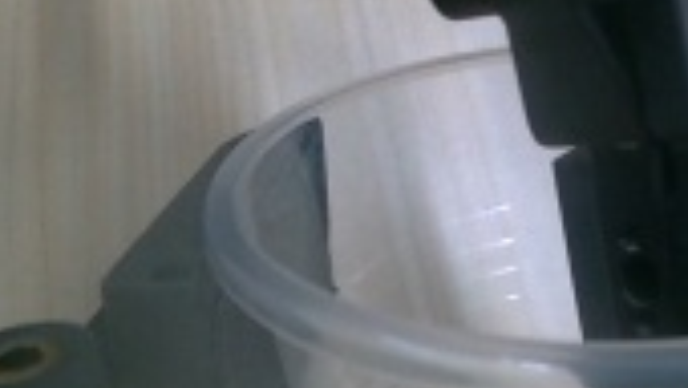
* **depth to the surface at x=273, y=94:** 21 centimeters.
* **which nearer the surface at x=188, y=373 or the surface at x=297, y=14:** The surface at x=188, y=373.
* **distance camera to the surface at x=677, y=297:** 8 centimeters.
* **distance from camera to the surface at x=431, y=345:** 6 centimeters.
